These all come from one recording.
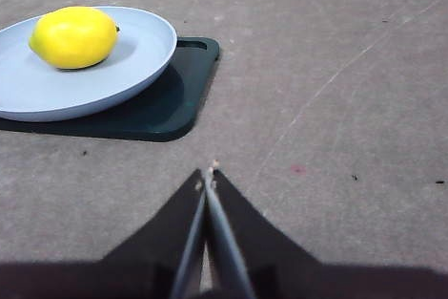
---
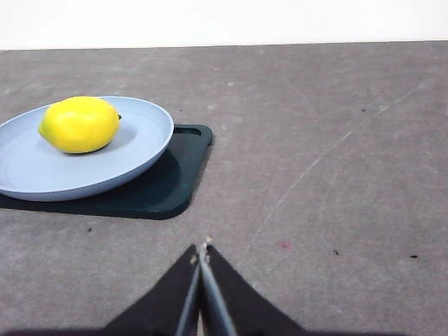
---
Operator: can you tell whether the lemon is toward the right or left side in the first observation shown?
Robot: left
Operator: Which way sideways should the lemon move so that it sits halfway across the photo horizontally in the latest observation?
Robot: right
